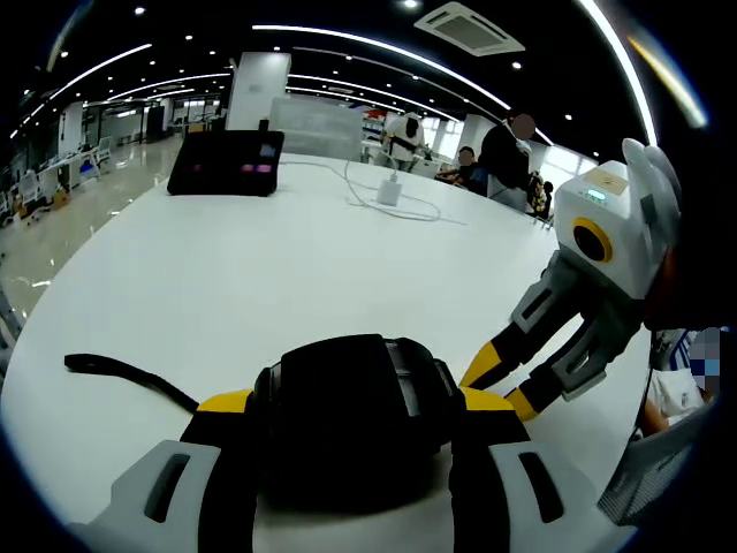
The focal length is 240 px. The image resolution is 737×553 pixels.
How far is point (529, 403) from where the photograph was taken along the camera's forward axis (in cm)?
11.0

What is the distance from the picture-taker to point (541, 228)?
1115 mm

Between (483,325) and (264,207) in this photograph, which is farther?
(264,207)

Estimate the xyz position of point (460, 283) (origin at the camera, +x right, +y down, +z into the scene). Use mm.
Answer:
(133, 5, 316)

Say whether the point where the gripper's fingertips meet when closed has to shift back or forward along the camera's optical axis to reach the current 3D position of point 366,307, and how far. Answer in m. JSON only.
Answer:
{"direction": "forward", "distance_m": 0.119}

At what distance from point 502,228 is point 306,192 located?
0.625 metres

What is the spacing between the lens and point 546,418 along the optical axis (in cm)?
15.3

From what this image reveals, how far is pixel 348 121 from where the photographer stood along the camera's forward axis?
1.026m

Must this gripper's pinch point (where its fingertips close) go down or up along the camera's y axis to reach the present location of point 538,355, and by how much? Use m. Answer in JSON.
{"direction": "down", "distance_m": 0.031}

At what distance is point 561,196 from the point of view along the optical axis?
93 millimetres

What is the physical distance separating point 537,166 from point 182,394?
7.087 meters

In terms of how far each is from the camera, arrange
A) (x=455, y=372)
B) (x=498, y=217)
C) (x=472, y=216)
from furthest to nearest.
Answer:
(x=498, y=217), (x=472, y=216), (x=455, y=372)

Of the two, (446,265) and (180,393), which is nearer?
(180,393)

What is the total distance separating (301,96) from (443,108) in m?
3.777

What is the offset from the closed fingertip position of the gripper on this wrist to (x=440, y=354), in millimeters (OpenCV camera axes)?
(66, 7, 89)

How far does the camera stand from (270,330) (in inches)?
7.20

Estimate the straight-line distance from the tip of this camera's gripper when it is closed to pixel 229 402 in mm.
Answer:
68

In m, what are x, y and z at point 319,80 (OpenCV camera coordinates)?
(-1.099, -5.104, 4.594)

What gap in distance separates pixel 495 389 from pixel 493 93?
5.636 m

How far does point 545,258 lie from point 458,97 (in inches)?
229.63

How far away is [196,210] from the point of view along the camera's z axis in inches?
12.77

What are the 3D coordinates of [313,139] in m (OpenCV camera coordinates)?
(-0.233, -0.669, 1.009)

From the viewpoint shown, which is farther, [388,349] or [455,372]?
[455,372]

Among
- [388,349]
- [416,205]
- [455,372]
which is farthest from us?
[416,205]

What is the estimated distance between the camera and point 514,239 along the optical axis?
0.637m

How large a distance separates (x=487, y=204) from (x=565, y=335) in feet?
3.142

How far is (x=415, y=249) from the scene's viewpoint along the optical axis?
1.219 feet
